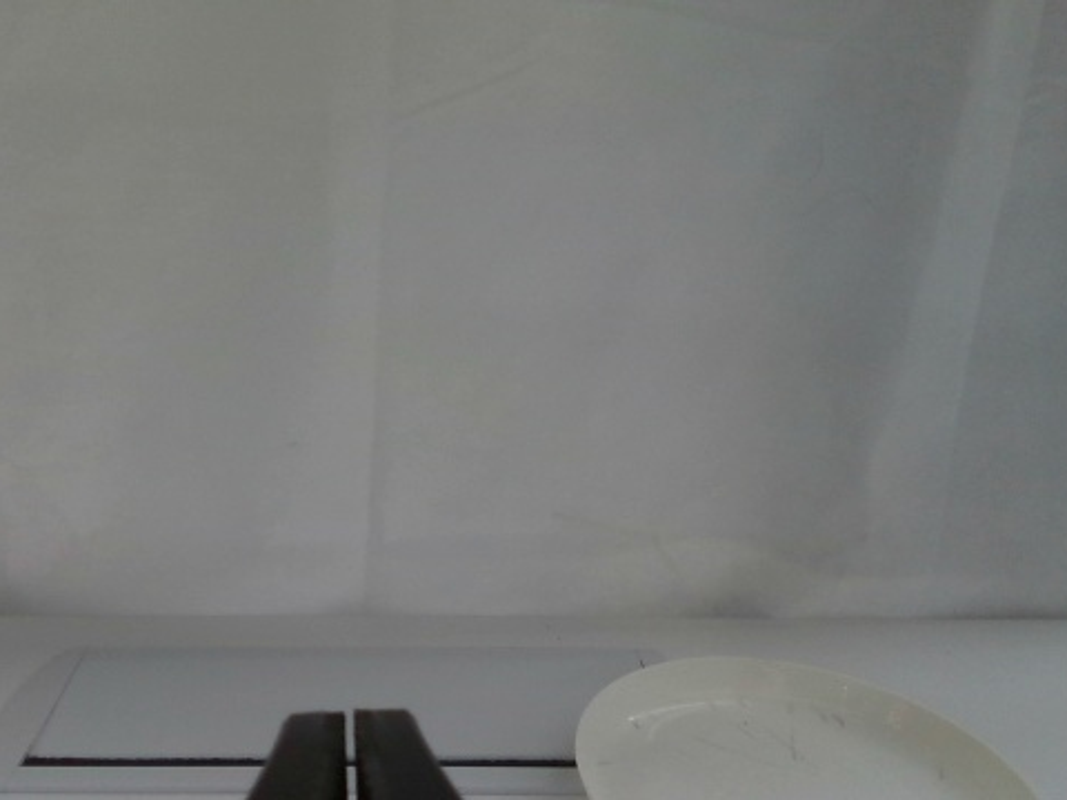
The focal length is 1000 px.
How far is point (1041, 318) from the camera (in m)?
0.53
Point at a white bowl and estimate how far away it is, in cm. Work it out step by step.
Pixel: (796, 738)
Opposite edges: (579, 727), (956, 727)
Span in pixels = 956 − 579 = 377 px
True span ≈ 16.8 cm
Depth = focal length × true span ÷ span in pixels = 1000 × 16.8 ÷ 377 = 44.6 cm
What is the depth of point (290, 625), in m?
0.57
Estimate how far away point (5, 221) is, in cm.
50.2
